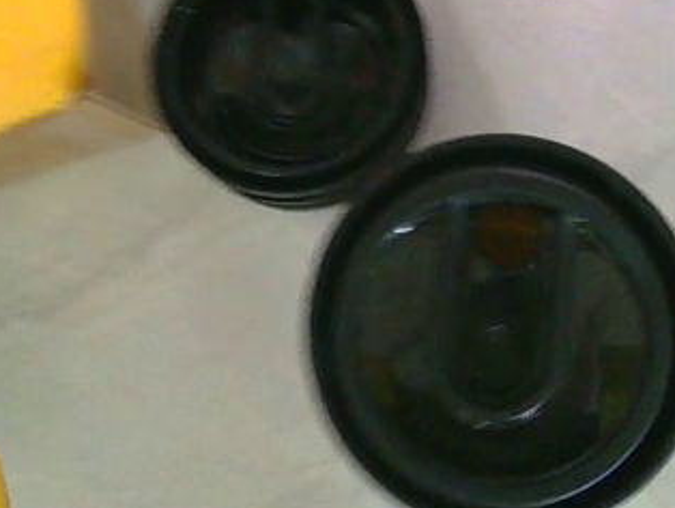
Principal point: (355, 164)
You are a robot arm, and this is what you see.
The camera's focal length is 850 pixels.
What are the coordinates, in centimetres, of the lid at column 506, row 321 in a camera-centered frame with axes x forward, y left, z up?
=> (18.0, -3.2, -3.3)
